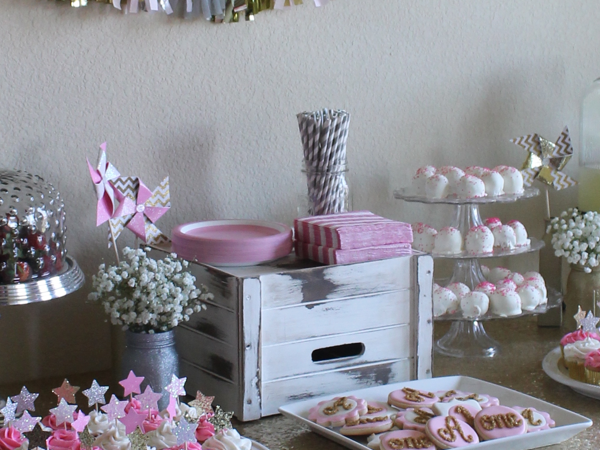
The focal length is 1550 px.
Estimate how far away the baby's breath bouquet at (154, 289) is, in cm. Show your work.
Endpoints: (88, 296), (205, 297)
Actual span ≈ 14.5 cm
Span in pixels = √((205 - 88)² + (297 - 296)²) = 117 px
Depth = focal length · actual span / span in pixels = 1550 · 14.5 / 117 = 192.1 cm
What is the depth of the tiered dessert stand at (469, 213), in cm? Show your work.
Endpoints: (463, 187), (463, 359)
Actual span ≈ 25.3 cm
Span in pixels = 359 - 187 = 172 px
Depth = focal length · actual span / span in pixels = 1550 · 25.3 / 172 = 228.0 cm
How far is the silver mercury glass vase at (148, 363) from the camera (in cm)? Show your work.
Endpoints: (159, 331), (159, 393)
Actual span ≈ 7.8 cm
Span in pixels = 393 - 331 = 62 px
Depth = focal length · actual span / span in pixels = 1550 · 7.8 / 62 = 195.0 cm
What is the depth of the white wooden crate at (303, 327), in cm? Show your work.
Endpoints: (175, 342), (432, 334)
Actual span ≈ 32.8 cm
Span in pixels = √((432 - 175)² + (342 - 334)²) = 257 px
Depth = focal length · actual span / span in pixels = 1550 · 32.8 / 257 = 197.8 cm
